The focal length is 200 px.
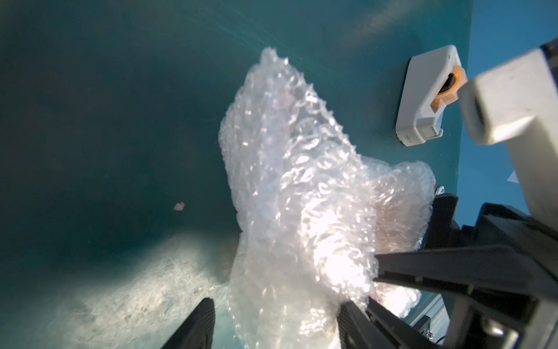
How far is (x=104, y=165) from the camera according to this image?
0.342 feet

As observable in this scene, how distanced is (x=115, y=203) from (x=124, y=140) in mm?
33

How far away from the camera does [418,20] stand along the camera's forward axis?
282 millimetres

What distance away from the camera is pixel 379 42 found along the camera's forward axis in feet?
0.763

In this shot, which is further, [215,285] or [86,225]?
[215,285]

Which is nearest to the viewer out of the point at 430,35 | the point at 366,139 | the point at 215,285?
the point at 215,285

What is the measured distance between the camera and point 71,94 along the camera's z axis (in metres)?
0.095

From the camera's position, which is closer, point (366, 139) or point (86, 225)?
point (86, 225)

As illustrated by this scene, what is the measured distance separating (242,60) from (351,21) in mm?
140

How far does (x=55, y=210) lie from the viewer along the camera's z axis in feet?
0.312

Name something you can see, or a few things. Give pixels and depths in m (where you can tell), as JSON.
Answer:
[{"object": "white tape dispenser", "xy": [423, 96], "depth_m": 0.250}, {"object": "wrap", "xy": [301, 181]}]

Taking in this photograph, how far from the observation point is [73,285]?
101 mm

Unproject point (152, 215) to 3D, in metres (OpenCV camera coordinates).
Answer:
(-0.075, 0.020, 0.118)

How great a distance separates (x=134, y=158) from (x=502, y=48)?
65.2 cm

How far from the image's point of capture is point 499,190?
41.8 centimetres

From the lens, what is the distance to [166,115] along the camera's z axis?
11.8 centimetres

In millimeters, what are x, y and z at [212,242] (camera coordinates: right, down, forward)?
(-46, 42, 140)

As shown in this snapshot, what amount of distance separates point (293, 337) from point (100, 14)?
0.571 ft
